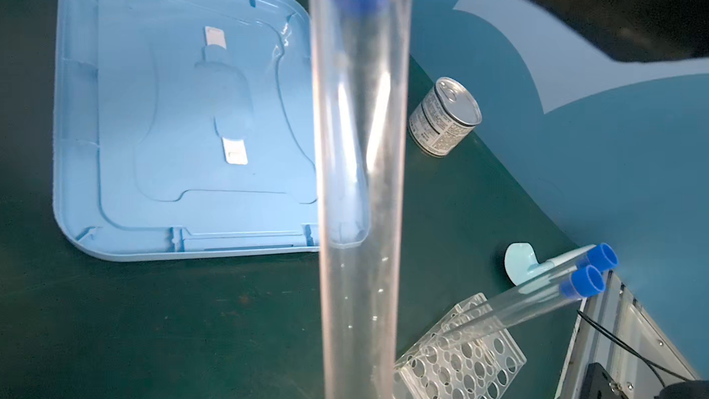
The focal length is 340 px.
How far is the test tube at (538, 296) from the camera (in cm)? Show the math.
Physical span ≈ 13.4 cm
Endpoints: (439, 334), (601, 273)
Apparent span = √((601 − 439)² + (334 − 273)²) = 173 px
Distance from the camera = focal length × physical span / apparent span = 340 × 13.4 / 173 = 26.3 cm
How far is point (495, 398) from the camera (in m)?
0.30
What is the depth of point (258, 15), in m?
0.39
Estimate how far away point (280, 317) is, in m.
0.27
